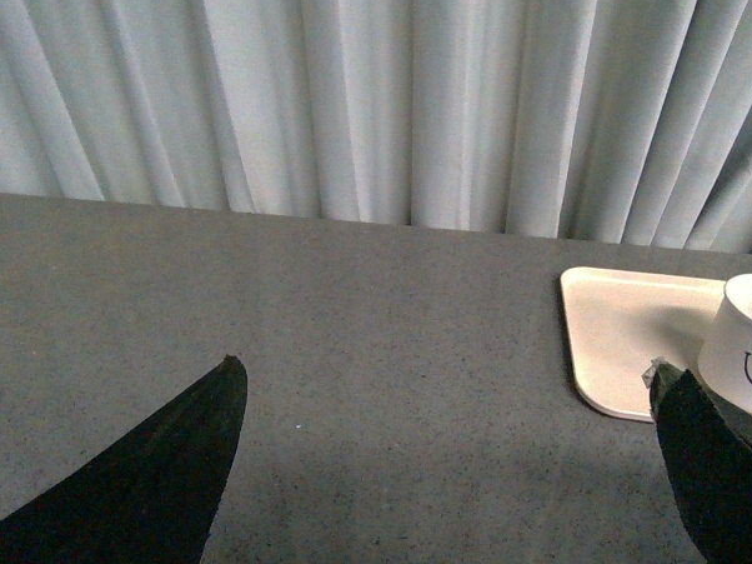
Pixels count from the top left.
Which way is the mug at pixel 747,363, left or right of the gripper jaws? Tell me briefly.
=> To reach the mug at pixel 747,363, the hand has to go right.
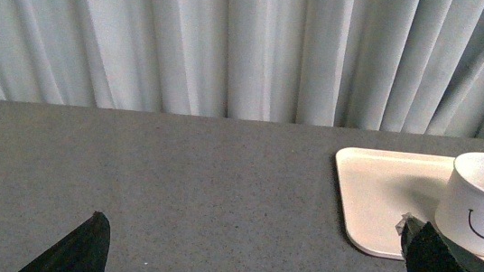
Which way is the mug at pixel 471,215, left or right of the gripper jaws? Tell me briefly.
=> To reach the mug at pixel 471,215, the hand has to go right.
